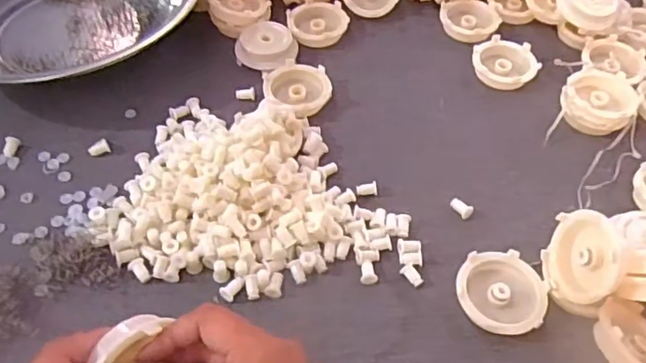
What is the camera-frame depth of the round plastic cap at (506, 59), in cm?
52.7
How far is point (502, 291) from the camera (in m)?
0.373
